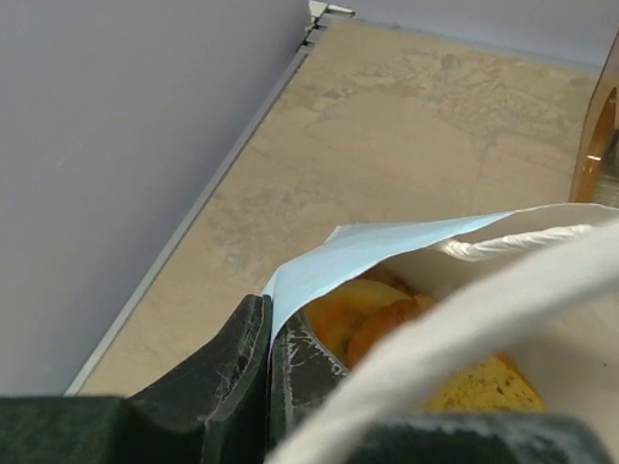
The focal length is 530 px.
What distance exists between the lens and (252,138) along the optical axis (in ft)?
1.782

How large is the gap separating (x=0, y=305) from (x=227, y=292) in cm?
17.6

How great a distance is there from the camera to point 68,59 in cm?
37.2

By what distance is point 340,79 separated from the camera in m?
0.562

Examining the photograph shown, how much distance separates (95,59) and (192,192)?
18.8 cm

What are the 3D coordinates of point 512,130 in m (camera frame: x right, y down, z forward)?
(0.190, -0.096, 0.492)

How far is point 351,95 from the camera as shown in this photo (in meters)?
0.548

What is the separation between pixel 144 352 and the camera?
44.4 centimetres

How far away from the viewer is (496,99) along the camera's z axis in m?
0.513

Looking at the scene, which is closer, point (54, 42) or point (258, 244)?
point (54, 42)

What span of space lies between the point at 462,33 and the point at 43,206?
18.07 inches

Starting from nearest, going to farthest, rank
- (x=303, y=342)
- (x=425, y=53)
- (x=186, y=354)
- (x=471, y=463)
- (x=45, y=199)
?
(x=471, y=463) < (x=303, y=342) < (x=45, y=199) < (x=186, y=354) < (x=425, y=53)

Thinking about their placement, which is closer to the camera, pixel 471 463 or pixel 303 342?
pixel 471 463

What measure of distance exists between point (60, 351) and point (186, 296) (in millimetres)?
121

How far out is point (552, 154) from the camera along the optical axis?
0.472 meters

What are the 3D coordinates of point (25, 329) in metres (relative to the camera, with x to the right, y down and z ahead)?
(-0.230, 0.078, 0.421)

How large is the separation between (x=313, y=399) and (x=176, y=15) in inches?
17.57

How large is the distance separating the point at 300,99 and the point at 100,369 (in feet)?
1.075

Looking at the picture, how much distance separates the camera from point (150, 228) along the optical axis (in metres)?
0.512

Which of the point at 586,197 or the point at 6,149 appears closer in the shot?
the point at 6,149

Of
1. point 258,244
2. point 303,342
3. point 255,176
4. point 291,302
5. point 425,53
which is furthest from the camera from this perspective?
point 425,53

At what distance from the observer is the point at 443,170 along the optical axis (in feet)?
1.588

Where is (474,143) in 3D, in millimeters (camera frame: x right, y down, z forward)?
(154, -83, 492)
